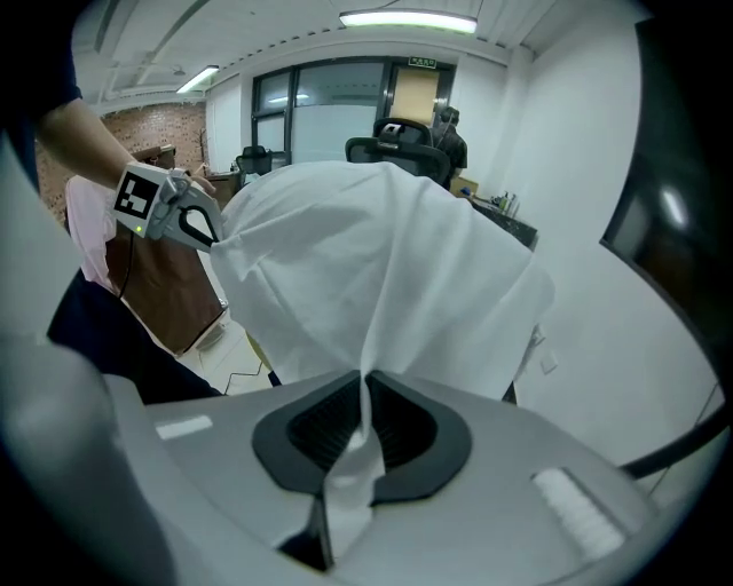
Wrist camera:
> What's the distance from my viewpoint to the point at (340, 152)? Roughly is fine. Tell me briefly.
I'd estimate 2.4 m.
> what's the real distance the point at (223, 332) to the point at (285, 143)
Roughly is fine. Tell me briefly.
They're about 3.3 m apart.
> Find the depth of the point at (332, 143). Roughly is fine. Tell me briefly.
Its depth is about 2.3 m.
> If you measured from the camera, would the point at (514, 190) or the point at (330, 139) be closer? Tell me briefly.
The point at (514, 190), I think.
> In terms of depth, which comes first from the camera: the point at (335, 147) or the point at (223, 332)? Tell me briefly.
The point at (223, 332) sits closer.
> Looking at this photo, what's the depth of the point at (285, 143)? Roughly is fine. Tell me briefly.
I'd say 2.4 m.
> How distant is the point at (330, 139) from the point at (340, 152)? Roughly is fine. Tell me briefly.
approx 0.3 m
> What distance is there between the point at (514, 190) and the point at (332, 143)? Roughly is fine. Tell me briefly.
2.7 m
